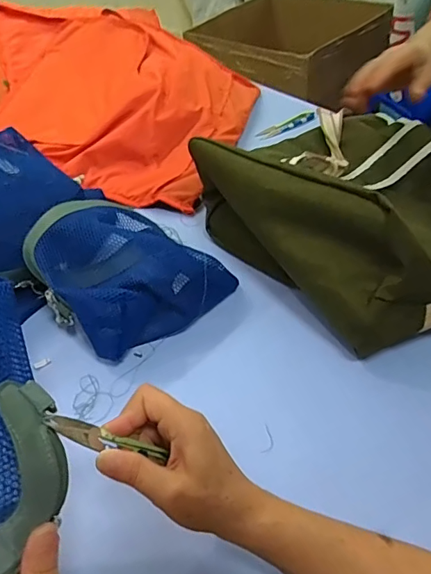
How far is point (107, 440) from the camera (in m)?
0.31
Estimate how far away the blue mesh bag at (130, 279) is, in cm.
52.9
